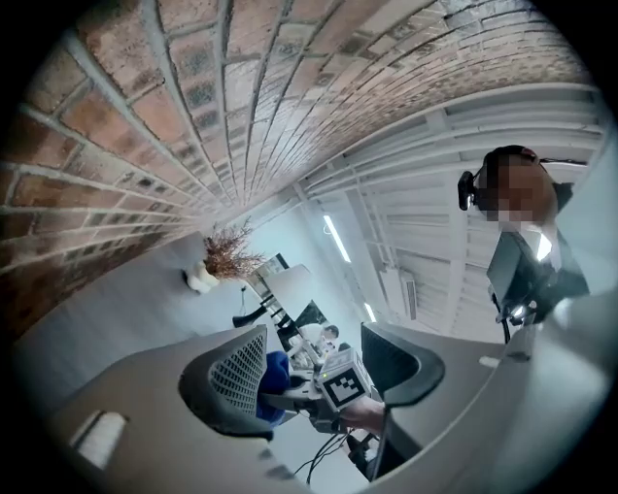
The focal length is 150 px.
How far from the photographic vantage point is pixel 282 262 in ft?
12.348

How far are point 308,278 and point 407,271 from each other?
2714 mm

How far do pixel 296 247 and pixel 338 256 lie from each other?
1.135 metres

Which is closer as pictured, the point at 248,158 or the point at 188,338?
the point at 188,338

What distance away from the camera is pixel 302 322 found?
2255mm

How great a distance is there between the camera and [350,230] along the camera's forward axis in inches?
125.34

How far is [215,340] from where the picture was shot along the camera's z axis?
0.073m

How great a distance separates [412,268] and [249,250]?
3550mm

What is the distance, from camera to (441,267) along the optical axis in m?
1.797

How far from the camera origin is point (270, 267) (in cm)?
369.7

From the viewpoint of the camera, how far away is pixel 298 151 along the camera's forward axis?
0.766 metres

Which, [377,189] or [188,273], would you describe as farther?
[377,189]

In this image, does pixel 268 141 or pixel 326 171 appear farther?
pixel 326 171

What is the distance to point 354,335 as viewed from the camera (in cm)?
448.0

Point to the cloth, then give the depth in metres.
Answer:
[277,379], 0.193 metres

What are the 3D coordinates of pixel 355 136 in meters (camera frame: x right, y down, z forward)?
(0.369, -0.902, 0.994)

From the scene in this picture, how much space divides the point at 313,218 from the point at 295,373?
3389mm

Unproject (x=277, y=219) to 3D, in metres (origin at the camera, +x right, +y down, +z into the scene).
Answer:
(-0.798, -0.688, 3.630)
